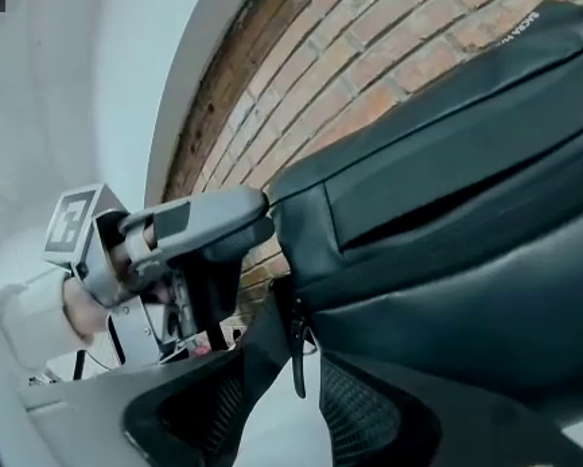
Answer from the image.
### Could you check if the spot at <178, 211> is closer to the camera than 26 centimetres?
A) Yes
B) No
A

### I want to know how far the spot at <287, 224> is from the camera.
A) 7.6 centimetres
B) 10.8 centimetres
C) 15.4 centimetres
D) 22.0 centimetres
C

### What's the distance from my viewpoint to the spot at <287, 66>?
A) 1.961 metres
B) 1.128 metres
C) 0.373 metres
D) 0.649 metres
C

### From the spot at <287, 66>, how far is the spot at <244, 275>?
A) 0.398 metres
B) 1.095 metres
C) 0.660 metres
C

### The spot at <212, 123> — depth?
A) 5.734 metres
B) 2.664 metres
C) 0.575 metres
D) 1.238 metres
C

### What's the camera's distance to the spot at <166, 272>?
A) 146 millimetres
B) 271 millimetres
A

